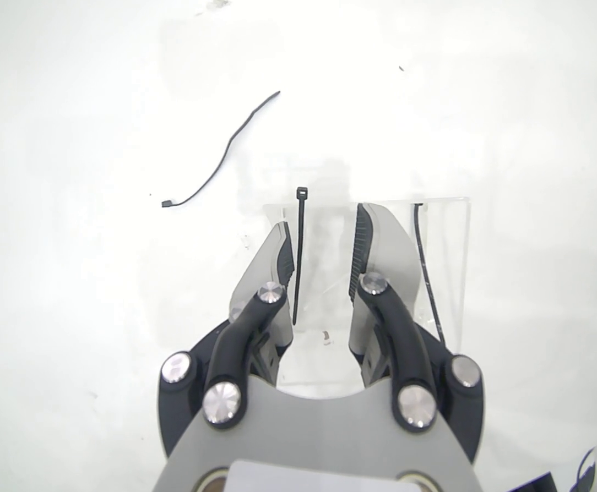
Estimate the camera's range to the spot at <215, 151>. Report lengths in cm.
15.4 cm

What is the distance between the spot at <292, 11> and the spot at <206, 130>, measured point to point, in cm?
8.0 cm

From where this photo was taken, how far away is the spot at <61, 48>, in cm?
14.6 cm

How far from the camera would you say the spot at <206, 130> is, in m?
0.151 m

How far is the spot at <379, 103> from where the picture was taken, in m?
0.139 m

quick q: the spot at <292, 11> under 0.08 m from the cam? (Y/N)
N

